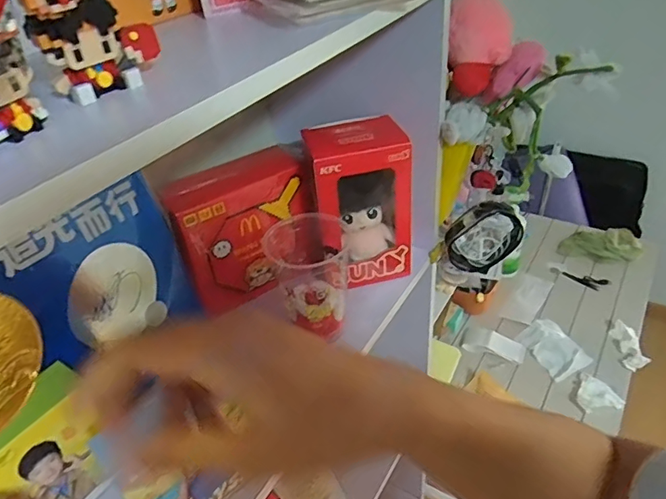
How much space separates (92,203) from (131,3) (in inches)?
6.66

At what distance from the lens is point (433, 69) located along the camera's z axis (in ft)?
1.709

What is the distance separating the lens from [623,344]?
3.332 ft

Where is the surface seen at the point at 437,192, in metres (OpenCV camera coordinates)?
(0.128, -0.070, 0.620)

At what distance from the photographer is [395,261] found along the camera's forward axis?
0.605m

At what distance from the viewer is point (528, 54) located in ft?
1.683

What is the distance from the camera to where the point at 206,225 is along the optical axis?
0.526 m

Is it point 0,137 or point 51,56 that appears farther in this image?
point 51,56

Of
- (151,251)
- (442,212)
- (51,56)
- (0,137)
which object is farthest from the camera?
(442,212)

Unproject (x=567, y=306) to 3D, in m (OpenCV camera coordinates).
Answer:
(0.529, 0.129, 1.145)

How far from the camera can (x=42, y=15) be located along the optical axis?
0.243 metres

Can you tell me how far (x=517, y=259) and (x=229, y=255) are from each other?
85.2 centimetres

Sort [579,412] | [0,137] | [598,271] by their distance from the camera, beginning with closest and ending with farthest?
[0,137] → [579,412] → [598,271]

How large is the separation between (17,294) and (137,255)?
0.350 feet

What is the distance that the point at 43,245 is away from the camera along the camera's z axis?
1.354 feet

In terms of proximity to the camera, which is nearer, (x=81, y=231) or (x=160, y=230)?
(x=81, y=231)

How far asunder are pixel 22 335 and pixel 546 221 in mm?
1302

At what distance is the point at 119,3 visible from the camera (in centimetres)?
36.6

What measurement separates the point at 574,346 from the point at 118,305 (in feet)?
2.959

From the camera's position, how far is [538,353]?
40.49 inches

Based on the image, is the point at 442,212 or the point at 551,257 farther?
the point at 551,257

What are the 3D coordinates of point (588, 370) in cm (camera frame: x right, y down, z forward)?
(49.5, 23.5, 98.1)

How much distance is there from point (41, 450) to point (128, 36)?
306 mm
